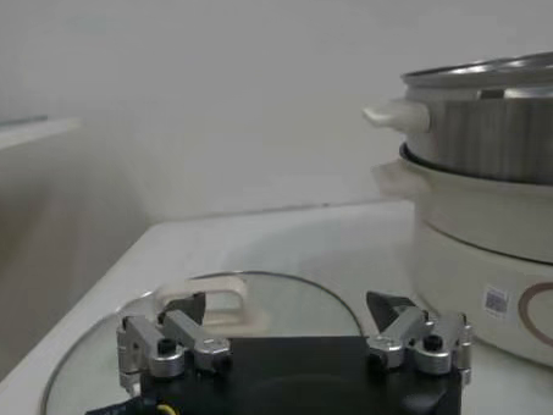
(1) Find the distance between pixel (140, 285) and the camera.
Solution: Approx. 511 millimetres
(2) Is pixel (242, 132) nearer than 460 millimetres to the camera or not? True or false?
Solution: False
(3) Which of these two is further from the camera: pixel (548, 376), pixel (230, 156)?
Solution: Pixel (230, 156)
